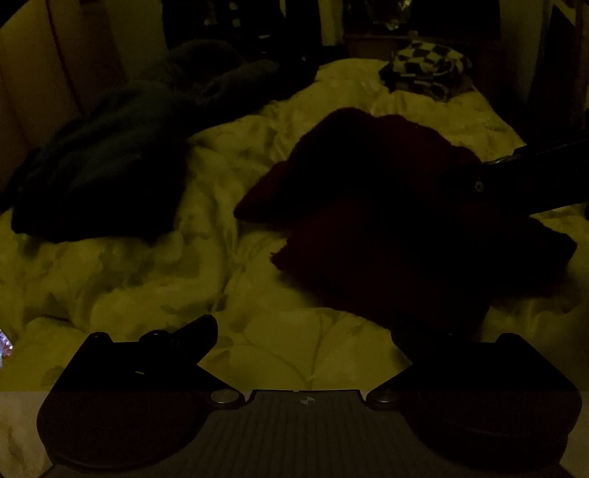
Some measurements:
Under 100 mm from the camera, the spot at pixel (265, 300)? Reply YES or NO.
NO
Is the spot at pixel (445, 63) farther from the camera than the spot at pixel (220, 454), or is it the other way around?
the spot at pixel (445, 63)
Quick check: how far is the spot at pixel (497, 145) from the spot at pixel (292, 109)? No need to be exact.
469 mm
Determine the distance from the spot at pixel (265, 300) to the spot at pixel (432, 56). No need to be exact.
776 mm
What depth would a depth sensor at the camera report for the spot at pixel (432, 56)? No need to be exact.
563 mm
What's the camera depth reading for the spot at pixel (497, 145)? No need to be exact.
324 mm
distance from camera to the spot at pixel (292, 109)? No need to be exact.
606 mm
